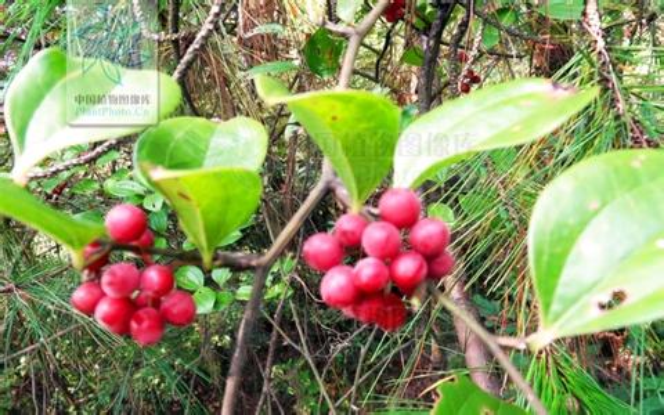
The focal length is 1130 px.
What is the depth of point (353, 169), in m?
0.239
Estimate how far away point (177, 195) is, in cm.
22.6
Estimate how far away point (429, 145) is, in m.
0.248
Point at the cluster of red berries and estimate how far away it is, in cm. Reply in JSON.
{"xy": [381, 259], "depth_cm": 23.2}
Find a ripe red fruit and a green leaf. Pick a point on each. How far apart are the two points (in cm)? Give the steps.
Ripe red fruit: pixel (408, 271), depth ≈ 22.9 cm
Green leaf: pixel (483, 125), depth ≈ 24.2 cm
Gap across the image ≈ 3.5 cm
Depth gap = 24.2 - 22.9 = 1.3 cm
Distance = sqrt(gap across the image^2 + depth gap^2) = sqrt(3.5^2 + 1.3^2) = 3.7 cm
